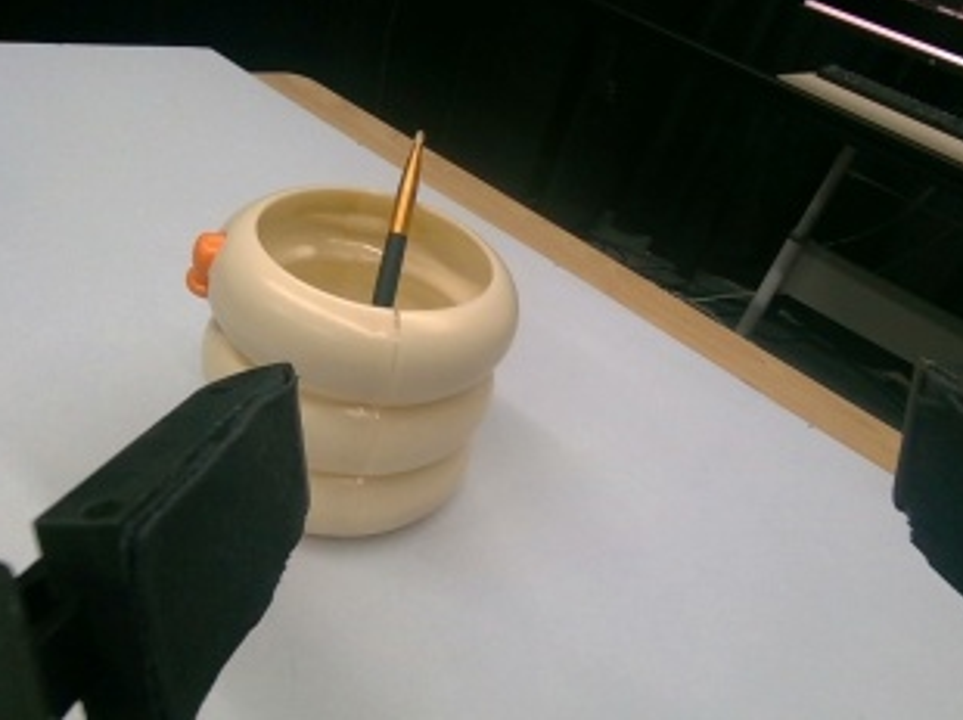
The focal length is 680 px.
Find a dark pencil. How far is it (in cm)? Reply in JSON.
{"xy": [396, 246], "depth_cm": 22.9}
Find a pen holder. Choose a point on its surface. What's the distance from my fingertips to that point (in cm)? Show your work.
Where the fingertips would meet: pixel (595, 386), depth: about 11.2 cm
Pen holder: pixel (396, 364), depth: about 19.9 cm
Ahead = object depth - fingertip depth = 19.9 - 11.2 = 8.7 cm
Right of the fingertips: about -5.2 cm
Down from the fingertips: about -0.1 cm
Total distance = sqrt(ahead^2 + right^2 + down^2) = sqrt(8.7^2 + (-5.2)^2 + (-0.1)^2) = 10.1 cm
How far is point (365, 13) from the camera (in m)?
1.485
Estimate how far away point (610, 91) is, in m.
1.646
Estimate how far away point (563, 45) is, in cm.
151.8
